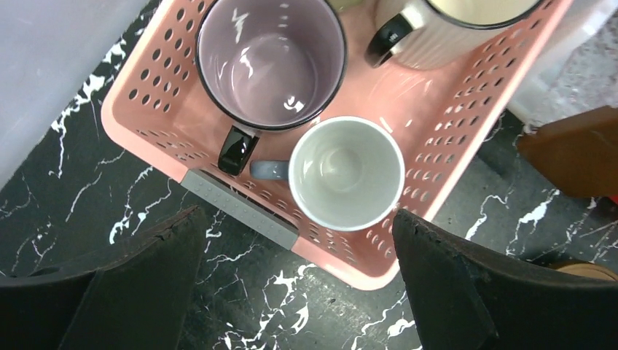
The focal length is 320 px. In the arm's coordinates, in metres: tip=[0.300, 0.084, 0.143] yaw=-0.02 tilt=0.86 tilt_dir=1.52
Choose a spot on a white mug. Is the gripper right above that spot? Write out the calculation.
White mug: at (346, 173)
Spot straight below the gripper: (297, 206)
Error right in the image ~ 0.042 m
Error up in the image ~ 0.019 m
Image right, in the arm's axes = (cos(yaw), sin(yaw)) = (cos(-0.02), sin(-0.02)) = (1.000, -0.020)
Image up, in the arm's axes = (-sin(yaw), cos(yaw)) = (0.020, 1.000)
Move = error right * image right + error up * image up = 0.042 * (1.000, -0.020) + 0.019 * (0.020, 1.000) = (0.042, 0.018) m
New position = tip + move = (0.300, 0.084) + (0.042, 0.018) = (0.342, 0.102) m
Distance to move = sqrt(0.042**2 + 0.018**2) = 0.046 m
Lined up (within 0.02 m)? 0.046 >= 0.02, so no
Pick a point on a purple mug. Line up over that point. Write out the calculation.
Purple mug: at (271, 63)
Spot straight below the gripper: (297, 206)
Error right in the image ~ -0.021 m
Error up in the image ~ 0.111 m
Image right, in the arm's axes = (cos(yaw), sin(yaw)) = (cos(-0.02), sin(-0.02)) = (1.000, -0.020)
Image up, in the arm's axes = (-sin(yaw), cos(yaw)) = (0.020, 1.000)
Move = error right * image right + error up * image up = -0.021 * (1.000, -0.020) + 0.111 * (0.020, 1.000) = (-0.019, 0.111) m
New position = tip + move = (0.300, 0.084) + (-0.019, 0.111) = (0.281, 0.195) m
Distance to move = sqrt((-0.019)**2 + 0.111**2) = 0.113 m
Already lined up (within 0.02 m)? 0.113 >= 0.02, so no
